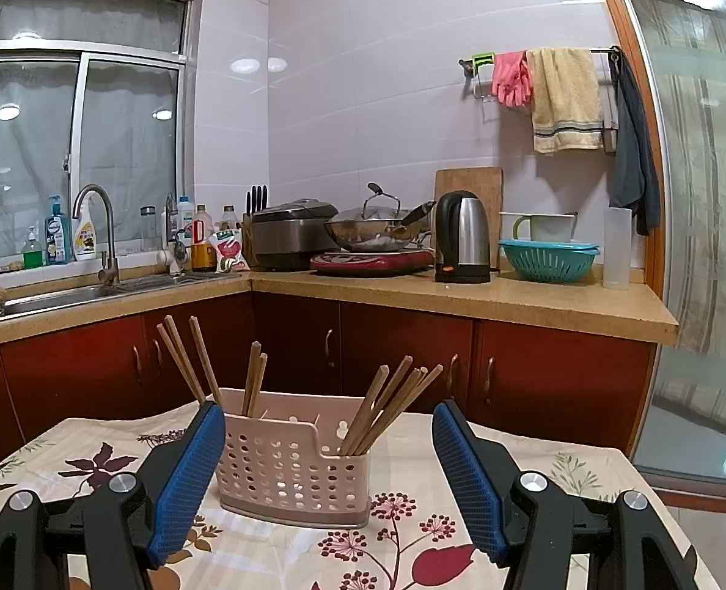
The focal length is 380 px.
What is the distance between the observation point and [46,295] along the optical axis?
96.5 centimetres

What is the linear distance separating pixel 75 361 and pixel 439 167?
1318 millimetres

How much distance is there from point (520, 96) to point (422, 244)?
605 millimetres

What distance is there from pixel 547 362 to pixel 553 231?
17.83 inches

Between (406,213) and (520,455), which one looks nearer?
(520,455)

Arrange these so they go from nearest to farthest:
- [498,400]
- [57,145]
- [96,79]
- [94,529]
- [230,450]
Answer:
[94,529], [230,450], [498,400], [57,145], [96,79]

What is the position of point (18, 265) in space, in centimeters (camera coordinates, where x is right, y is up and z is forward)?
(-127.5, 13.1, 96.2)

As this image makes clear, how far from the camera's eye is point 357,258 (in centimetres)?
108.8

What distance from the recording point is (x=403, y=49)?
1.314 meters

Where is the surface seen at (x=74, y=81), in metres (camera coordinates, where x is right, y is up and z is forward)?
(-1.270, 1.002, 1.122)

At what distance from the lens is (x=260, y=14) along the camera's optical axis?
1675mm

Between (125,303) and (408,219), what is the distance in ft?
2.555

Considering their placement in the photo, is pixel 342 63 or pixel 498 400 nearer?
pixel 498 400

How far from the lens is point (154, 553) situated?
5.6 cm

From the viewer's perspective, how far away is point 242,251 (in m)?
1.404

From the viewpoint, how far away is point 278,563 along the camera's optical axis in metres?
0.313

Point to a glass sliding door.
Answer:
(715, 224)

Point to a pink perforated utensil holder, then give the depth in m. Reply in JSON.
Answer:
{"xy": [290, 472], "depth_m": 0.363}

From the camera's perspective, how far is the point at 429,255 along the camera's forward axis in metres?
1.204
